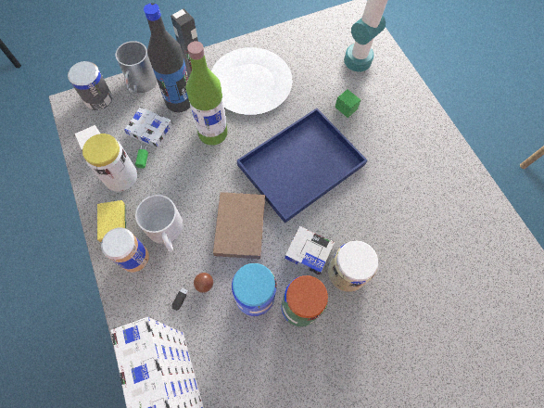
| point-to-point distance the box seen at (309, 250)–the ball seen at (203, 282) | 9.5 inches |
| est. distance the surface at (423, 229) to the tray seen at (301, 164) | 12.9 inches |
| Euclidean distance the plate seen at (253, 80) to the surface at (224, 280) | 21.7 inches |
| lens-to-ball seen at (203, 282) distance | 33.4 inches |
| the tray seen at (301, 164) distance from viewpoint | 39.5 inches |
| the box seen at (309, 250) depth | 35.3 inches |
